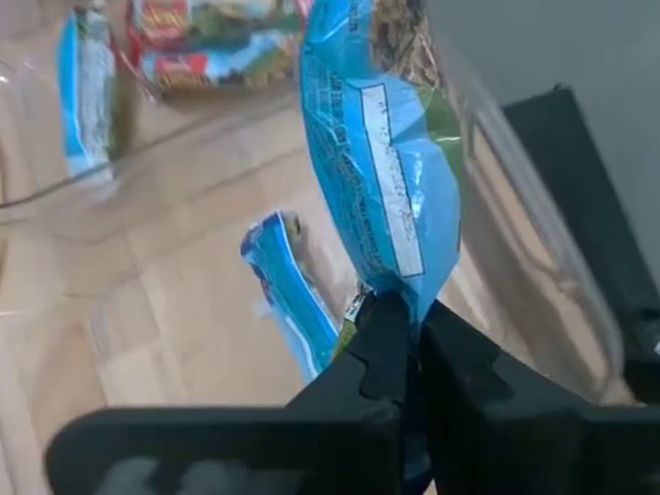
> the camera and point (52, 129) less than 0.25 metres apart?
No.
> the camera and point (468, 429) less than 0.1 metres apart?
Yes.
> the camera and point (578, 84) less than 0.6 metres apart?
Yes.
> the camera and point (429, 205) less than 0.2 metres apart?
Yes.
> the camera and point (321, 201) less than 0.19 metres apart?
No.
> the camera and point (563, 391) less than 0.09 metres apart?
Yes.
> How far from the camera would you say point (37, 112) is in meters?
0.32 metres.
